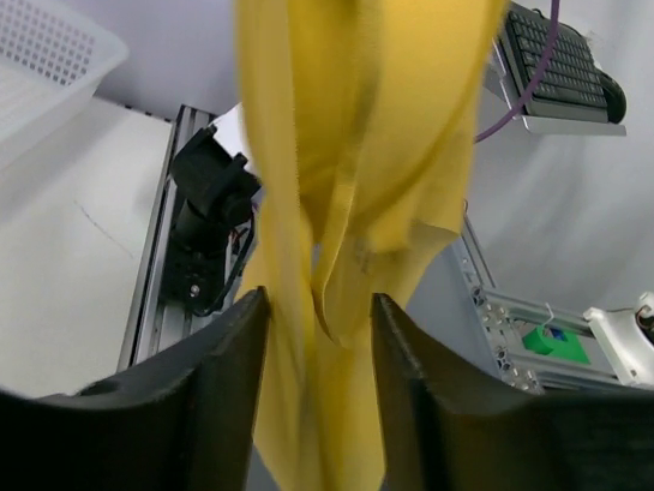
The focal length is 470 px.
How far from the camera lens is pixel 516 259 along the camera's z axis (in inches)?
50.10

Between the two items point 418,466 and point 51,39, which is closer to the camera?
point 418,466

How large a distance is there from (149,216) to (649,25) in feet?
2.991

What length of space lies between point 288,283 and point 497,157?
97.4 cm

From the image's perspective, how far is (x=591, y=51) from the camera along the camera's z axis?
0.785 metres

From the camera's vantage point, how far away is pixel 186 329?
0.503 metres

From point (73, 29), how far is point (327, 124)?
63.4 cm

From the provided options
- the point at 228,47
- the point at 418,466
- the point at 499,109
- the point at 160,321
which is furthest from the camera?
the point at 499,109

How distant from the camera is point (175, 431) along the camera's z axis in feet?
0.225

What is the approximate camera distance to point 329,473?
148 mm

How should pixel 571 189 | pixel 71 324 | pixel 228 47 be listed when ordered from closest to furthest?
pixel 71 324, pixel 228 47, pixel 571 189

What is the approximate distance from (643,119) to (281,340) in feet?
3.660

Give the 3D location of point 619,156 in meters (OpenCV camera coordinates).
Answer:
(0.665, -0.202, 1.043)

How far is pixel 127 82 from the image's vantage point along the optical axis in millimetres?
724

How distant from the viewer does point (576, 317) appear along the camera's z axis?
0.862m

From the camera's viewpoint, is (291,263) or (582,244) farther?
(582,244)

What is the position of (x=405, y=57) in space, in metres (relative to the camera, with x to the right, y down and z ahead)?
(0.021, -0.051, 0.125)

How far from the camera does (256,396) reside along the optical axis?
13.1 centimetres

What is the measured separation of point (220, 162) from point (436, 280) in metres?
0.448

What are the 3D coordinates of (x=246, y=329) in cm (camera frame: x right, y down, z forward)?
(-2.0, 2.1, 11.7)

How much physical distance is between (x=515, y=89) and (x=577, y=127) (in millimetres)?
166

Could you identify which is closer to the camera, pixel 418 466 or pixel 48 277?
pixel 418 466

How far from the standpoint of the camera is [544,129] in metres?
0.558
